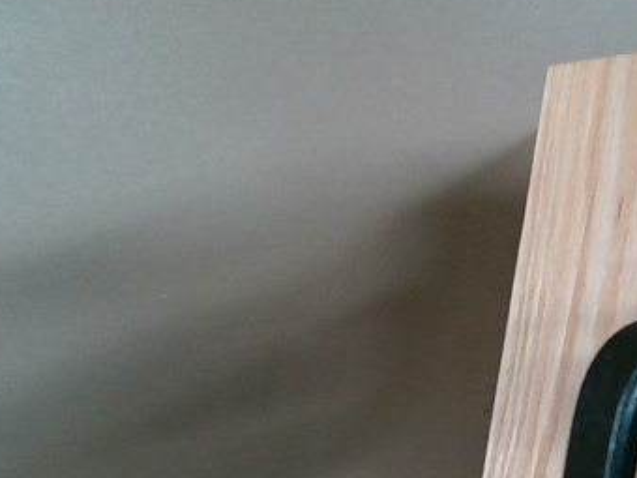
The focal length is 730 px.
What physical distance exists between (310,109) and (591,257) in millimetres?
196

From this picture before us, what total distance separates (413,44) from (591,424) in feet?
0.88

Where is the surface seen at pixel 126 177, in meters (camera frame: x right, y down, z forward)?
(-0.081, -0.026, 0.334)

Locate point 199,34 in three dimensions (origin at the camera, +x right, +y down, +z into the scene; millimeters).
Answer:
(-50, -87, 335)

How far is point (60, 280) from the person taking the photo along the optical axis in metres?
0.33

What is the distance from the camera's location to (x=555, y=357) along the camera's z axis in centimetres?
18.8

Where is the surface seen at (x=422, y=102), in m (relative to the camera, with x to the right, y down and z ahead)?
(0.053, -0.068, 0.369)

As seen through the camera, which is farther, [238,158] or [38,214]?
[238,158]

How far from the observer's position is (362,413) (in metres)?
0.39

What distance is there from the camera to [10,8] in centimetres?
31.3

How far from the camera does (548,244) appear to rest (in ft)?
0.66

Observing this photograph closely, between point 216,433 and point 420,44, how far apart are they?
21.7 cm

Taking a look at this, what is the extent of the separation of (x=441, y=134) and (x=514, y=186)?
0.05 m

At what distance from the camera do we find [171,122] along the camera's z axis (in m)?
0.34

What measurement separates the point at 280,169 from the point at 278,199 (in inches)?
0.55

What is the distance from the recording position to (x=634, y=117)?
181mm

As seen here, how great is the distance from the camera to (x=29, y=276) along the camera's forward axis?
0.33 metres

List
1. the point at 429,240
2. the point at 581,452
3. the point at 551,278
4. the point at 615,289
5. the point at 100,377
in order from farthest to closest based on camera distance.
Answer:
the point at 429,240 → the point at 100,377 → the point at 551,278 → the point at 615,289 → the point at 581,452

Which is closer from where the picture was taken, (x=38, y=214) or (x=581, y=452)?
(x=581, y=452)

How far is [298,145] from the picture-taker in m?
0.35

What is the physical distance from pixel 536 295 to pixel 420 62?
0.20 metres

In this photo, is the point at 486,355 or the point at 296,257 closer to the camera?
the point at 296,257

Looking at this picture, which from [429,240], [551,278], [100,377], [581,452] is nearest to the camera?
[581,452]
